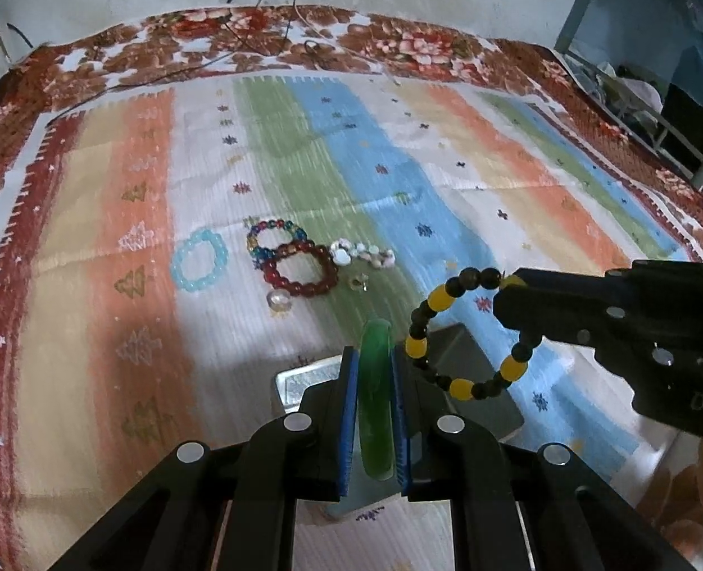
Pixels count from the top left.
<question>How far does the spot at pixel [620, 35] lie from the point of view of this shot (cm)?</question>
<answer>99.4 centimetres.</answer>
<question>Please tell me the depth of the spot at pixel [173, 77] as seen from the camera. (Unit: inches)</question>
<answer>21.6 inches.</answer>
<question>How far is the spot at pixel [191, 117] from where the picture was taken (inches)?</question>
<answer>18.4 inches.</answer>
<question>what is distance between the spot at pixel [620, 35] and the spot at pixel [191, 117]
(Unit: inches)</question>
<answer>78.2 inches.</answer>
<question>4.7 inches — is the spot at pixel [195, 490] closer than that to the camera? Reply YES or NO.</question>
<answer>YES.</answer>
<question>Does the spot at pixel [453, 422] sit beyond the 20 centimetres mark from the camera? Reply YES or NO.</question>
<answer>NO.</answer>
